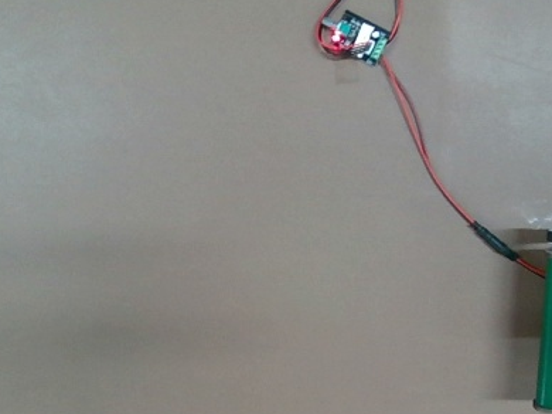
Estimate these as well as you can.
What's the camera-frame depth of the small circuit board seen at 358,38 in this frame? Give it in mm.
522 millimeters or so.
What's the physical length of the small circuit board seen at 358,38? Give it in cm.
Estimated 5.5 centimeters.
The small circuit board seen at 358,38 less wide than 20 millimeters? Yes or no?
no
